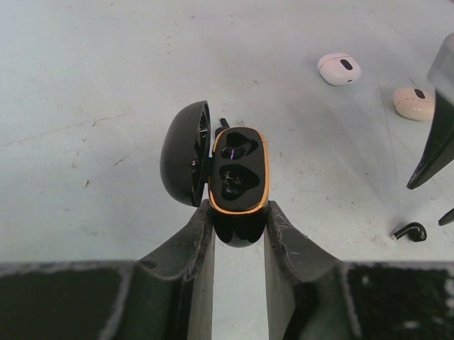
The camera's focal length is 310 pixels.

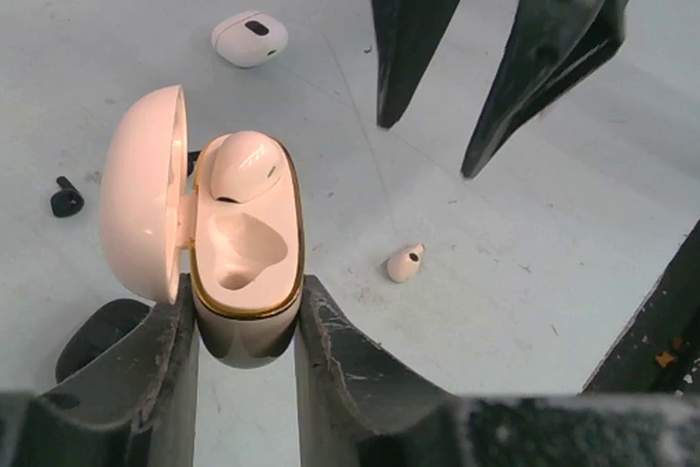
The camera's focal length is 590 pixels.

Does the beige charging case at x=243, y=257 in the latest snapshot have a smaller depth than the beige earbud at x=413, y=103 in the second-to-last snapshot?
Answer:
yes
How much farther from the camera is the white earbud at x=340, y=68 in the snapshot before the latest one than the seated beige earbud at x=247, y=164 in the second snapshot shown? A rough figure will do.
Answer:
25 centimeters
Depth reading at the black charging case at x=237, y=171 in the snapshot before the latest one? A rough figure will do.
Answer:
12 centimeters
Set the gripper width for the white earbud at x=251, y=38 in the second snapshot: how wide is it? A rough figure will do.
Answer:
5 centimeters
